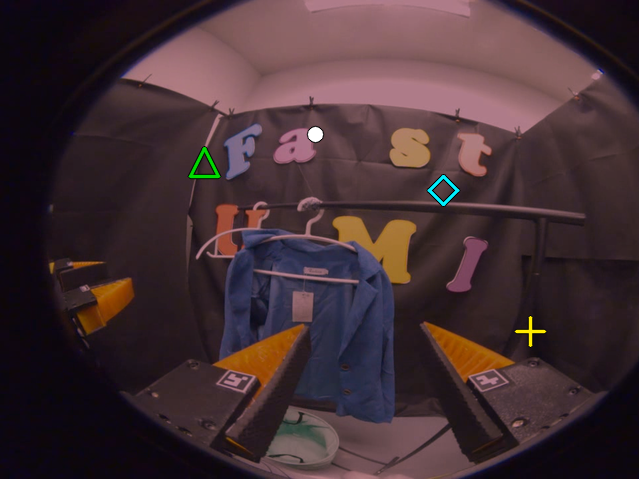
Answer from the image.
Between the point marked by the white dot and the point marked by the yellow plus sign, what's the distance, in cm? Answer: 155.5cm
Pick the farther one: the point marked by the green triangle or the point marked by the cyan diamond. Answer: the point marked by the green triangle
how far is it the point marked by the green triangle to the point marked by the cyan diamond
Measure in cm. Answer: 123.3cm
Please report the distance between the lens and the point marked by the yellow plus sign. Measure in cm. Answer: 55.7cm
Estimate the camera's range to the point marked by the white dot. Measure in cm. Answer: 92.1cm
